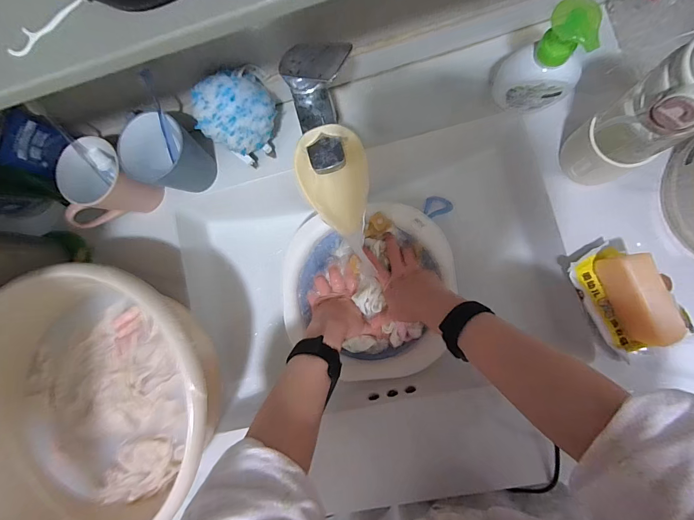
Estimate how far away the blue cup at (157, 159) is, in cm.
48.4
